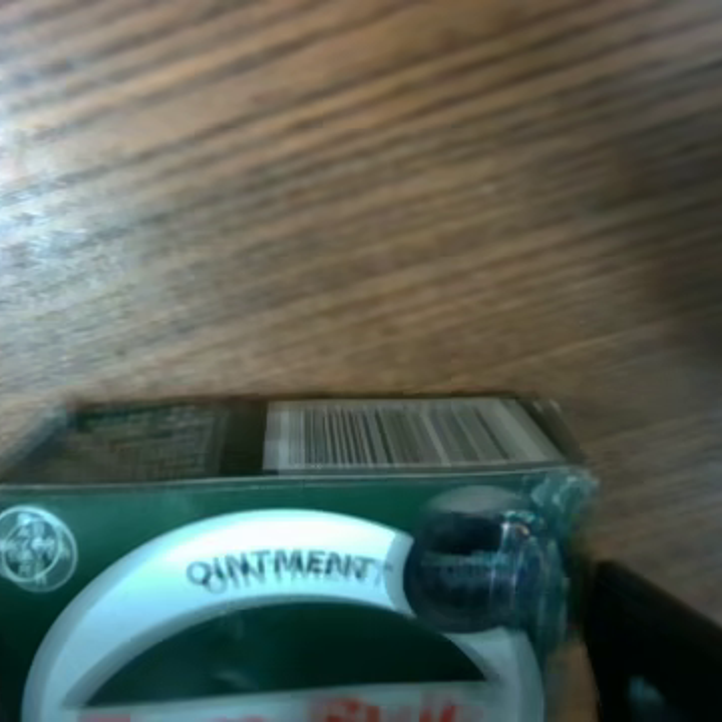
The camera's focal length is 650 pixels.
L/R offset to the green packet at (x=263, y=560) from the tips?
Left: 0.5 cm.
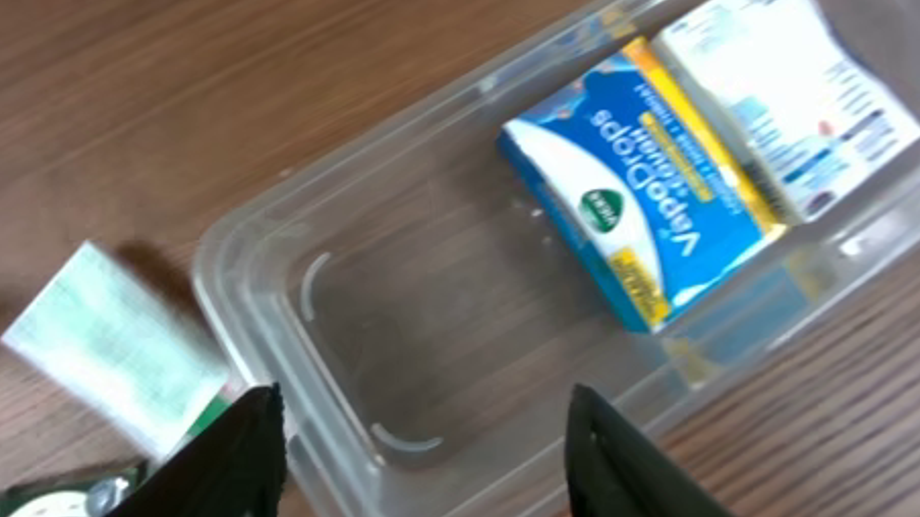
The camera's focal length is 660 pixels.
L/R offset to the container at (x=397, y=294) from the tips?
Left: 1.5 cm.
